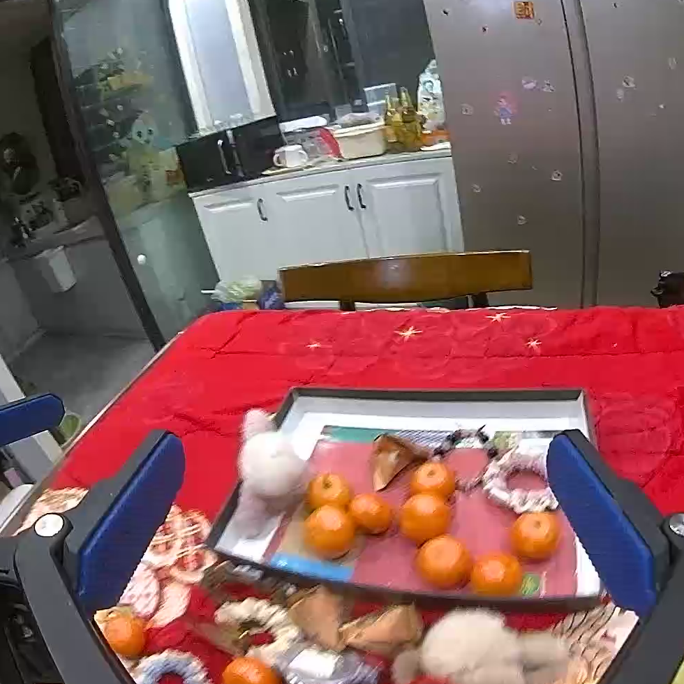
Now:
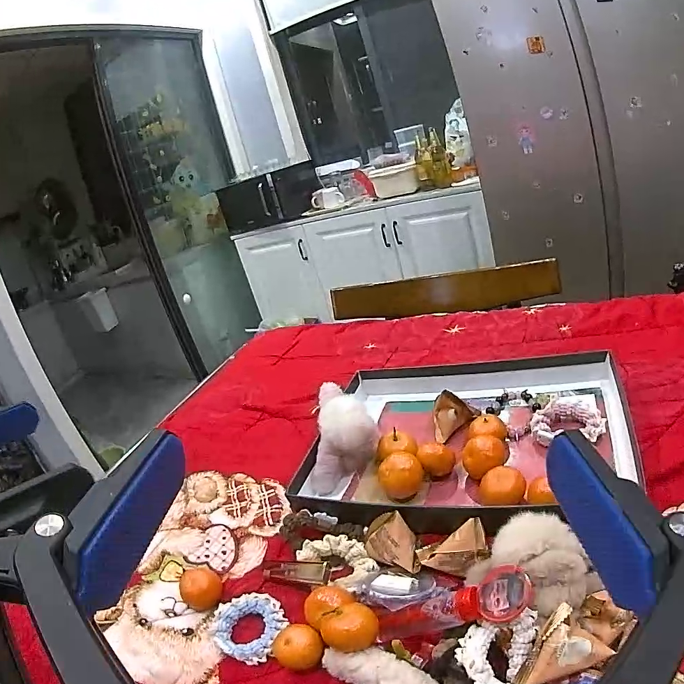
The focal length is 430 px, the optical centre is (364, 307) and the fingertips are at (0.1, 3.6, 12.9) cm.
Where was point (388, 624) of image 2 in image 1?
out of view
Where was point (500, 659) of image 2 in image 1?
out of view
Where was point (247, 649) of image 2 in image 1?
out of view
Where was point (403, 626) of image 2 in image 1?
out of view
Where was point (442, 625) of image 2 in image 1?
out of view
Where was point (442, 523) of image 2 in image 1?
[372, 595]
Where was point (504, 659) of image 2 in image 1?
out of view
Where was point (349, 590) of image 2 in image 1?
[270, 663]
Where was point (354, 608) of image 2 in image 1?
out of view
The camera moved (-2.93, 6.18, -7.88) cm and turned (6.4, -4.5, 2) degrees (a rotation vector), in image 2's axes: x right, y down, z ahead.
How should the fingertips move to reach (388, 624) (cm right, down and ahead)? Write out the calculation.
In image 1: out of view, so can't triangulate
Estimated depth ≈ 23.4 cm
Right of the camera ≈ 1.6 cm
Down from the camera ≈ 21.5 cm
Offset = (right, down, depth) − fingertips = (1.6, 21.5, 23.4) − (0.1, 3.6, 12.9) = (1.5, 17.9, 10.5) cm
Would the fingertips close on that exact spot? no
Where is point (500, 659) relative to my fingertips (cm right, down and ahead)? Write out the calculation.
In image 1: out of view, so can't triangulate
Estimated depth ≈ 19.2 cm
Right of the camera ≈ 8.5 cm
Down from the camera ≈ 22.1 cm
Offset = (right, down, depth) − fingertips = (8.5, 22.1, 19.2) − (0.1, 3.6, 12.9) = (8.4, 18.5, 6.3) cm
Would the fingertips close on that exact spot? no
